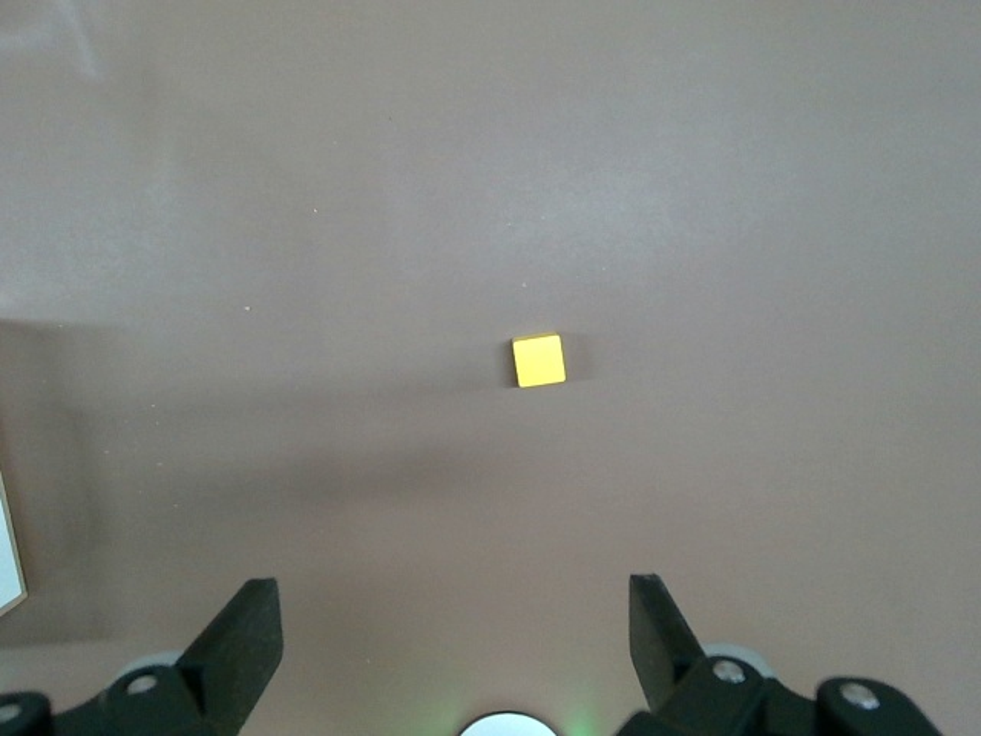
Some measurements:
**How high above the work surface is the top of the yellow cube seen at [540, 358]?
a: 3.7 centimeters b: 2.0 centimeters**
a

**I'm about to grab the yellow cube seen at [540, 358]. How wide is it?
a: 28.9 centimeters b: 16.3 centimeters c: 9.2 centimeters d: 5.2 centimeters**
d

